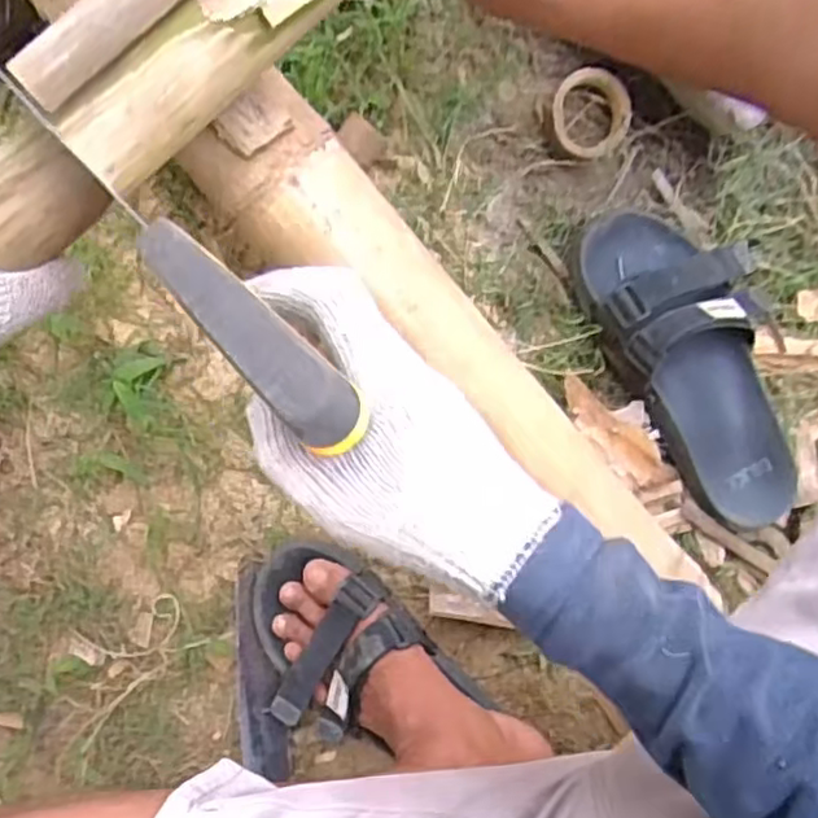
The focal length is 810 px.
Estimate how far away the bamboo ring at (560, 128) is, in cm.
64.1
